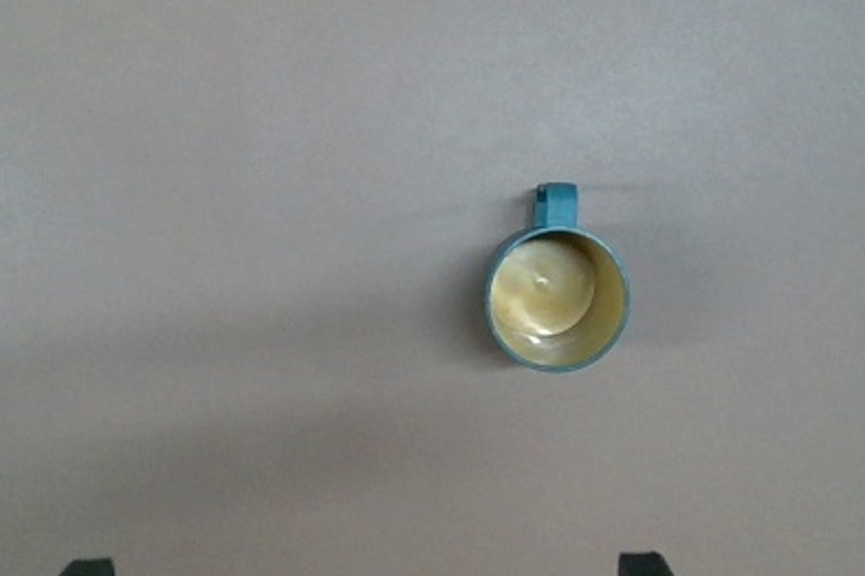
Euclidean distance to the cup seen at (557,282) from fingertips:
41.7 centimetres
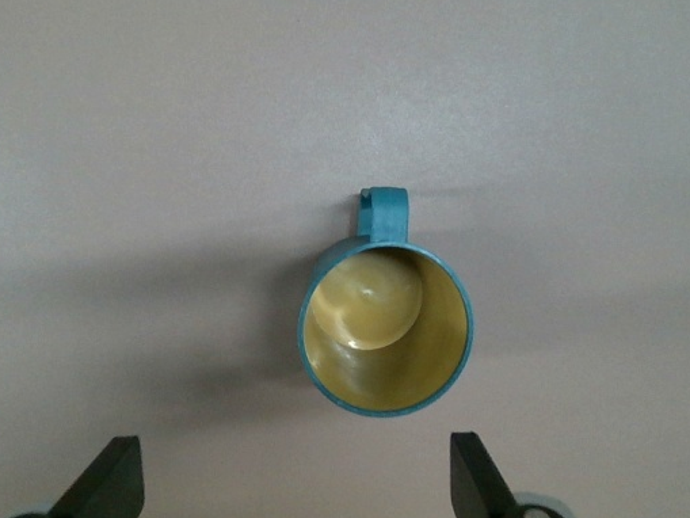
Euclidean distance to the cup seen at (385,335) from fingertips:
16.8 centimetres
